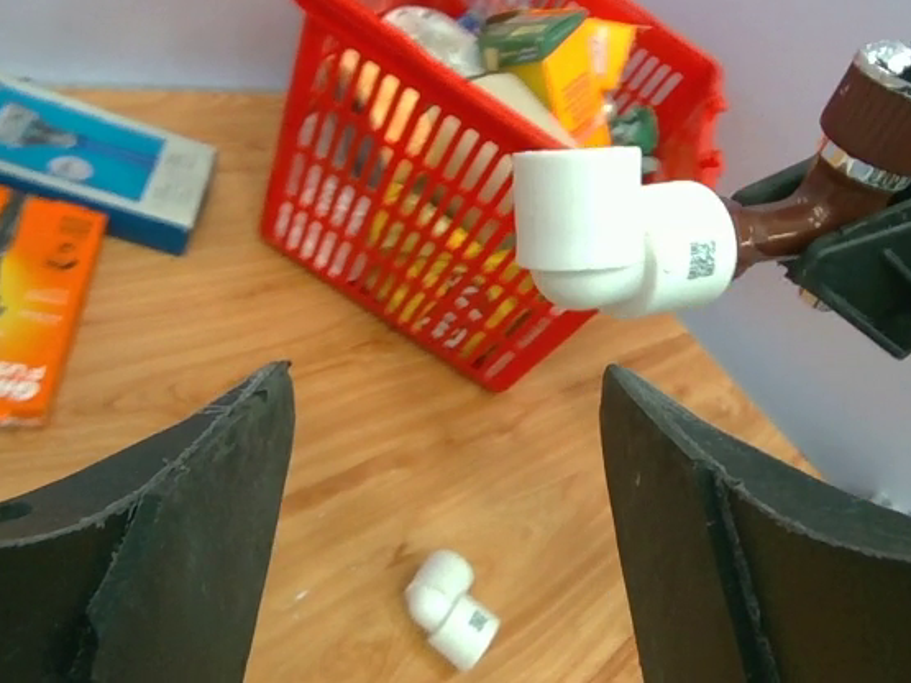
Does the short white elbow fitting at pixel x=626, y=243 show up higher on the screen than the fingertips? yes
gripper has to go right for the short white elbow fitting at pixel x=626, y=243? yes
